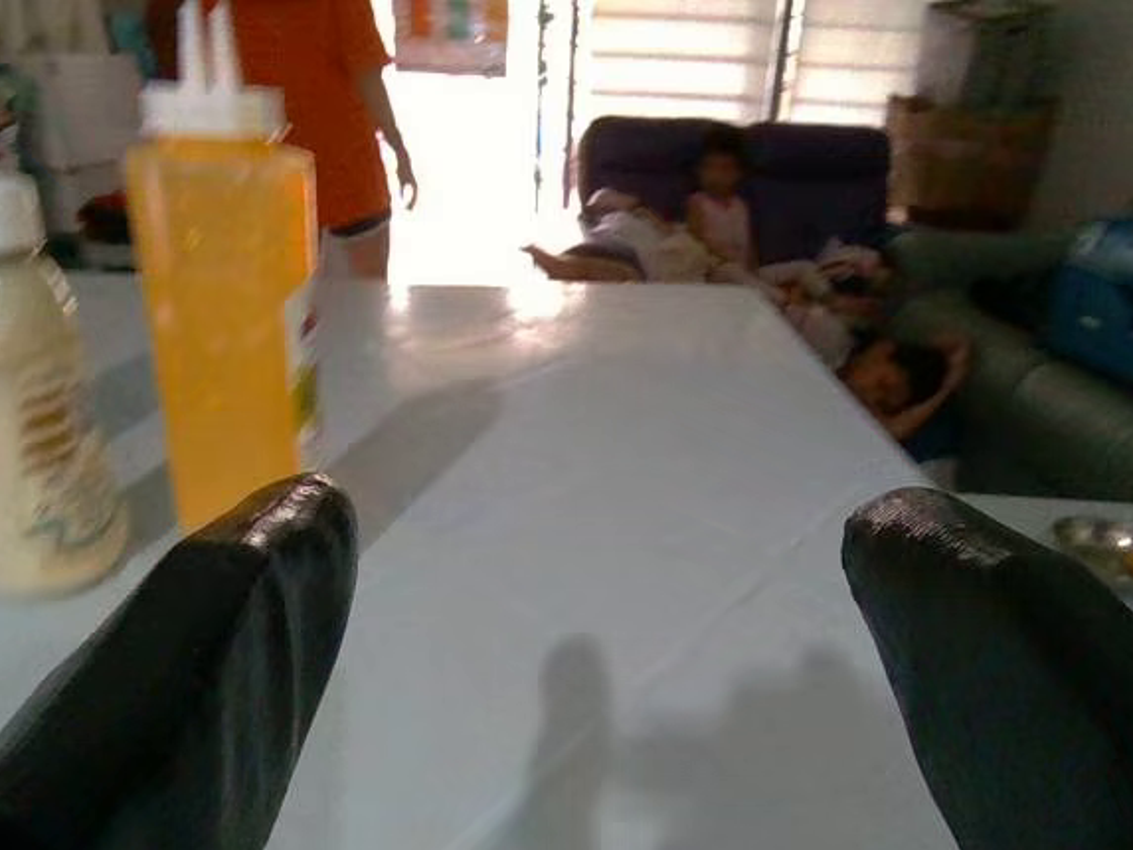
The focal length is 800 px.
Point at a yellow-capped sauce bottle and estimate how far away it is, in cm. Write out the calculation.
Location: (218, 188)
Endpoints: (141, 270), (316, 251)
Apparent size = √((316 - 141)² + (270 - 251)²) = 176 px
Physical size ≈ 5.9 cm
Distance = focal length · physical size / apparent size = 800 · 5.9 / 176 = 26.8 cm
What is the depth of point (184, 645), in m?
0.063
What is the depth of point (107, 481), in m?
0.320
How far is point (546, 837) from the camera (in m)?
0.224
